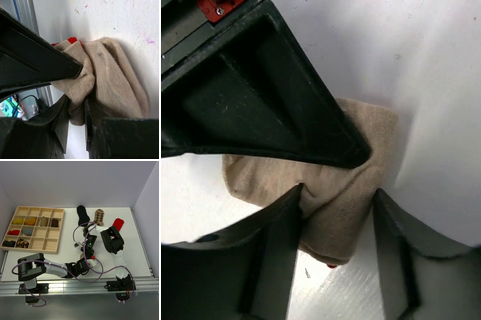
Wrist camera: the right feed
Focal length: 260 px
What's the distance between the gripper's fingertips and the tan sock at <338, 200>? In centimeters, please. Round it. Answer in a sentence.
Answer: The tan sock at <338, 200> lies roughly 1cm from the fingertips.
